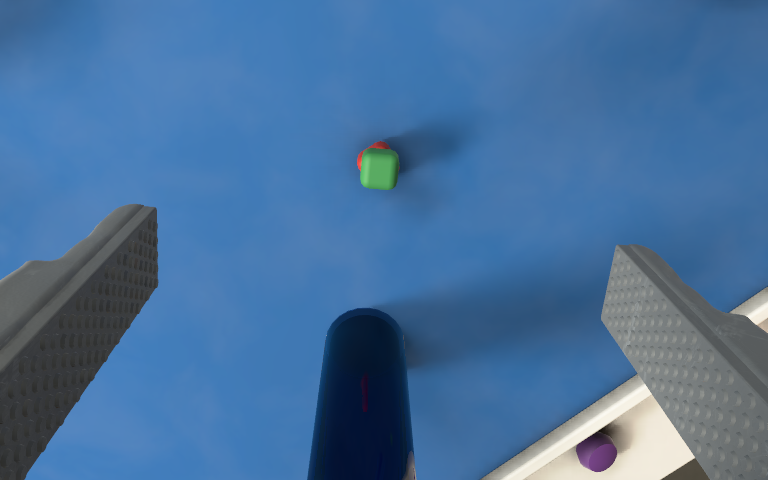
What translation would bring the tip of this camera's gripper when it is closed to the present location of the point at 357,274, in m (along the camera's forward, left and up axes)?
(0.148, 0.014, -0.010)

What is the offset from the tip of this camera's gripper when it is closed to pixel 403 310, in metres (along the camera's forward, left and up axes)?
(0.155, -0.009, -0.028)

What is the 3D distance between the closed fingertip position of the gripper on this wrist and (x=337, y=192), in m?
0.14

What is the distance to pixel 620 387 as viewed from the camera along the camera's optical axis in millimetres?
379

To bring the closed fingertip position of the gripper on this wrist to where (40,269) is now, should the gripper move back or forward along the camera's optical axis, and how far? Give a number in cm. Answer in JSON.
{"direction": "back", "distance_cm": 5.5}

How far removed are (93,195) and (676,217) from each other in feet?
0.91

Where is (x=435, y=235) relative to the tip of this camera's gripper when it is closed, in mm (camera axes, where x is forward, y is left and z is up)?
(142, -24, 9)

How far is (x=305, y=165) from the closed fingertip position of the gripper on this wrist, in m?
0.14

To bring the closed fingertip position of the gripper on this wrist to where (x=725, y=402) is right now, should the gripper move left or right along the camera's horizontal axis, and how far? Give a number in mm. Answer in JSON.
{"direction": "right", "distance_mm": 66}

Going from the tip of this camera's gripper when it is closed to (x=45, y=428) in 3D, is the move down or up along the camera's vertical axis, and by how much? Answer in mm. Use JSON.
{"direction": "down", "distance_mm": 28}

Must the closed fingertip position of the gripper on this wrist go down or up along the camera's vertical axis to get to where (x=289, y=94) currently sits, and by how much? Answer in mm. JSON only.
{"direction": "up", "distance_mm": 72}

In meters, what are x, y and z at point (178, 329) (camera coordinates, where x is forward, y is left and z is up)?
(0.365, 0.103, -0.045)

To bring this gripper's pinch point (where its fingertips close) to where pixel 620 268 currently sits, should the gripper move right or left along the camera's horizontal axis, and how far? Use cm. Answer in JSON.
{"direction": "right", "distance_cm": 6.4}

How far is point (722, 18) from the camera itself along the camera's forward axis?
1.044ft

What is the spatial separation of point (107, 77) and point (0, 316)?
0.708 feet

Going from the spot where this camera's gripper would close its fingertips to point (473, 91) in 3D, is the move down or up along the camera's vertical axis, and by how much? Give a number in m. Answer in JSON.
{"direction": "up", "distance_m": 0.074}

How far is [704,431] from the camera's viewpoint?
0.15 meters

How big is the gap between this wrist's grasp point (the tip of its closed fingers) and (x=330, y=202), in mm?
140

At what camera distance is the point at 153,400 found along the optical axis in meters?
0.38

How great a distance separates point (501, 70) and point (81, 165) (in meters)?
0.20
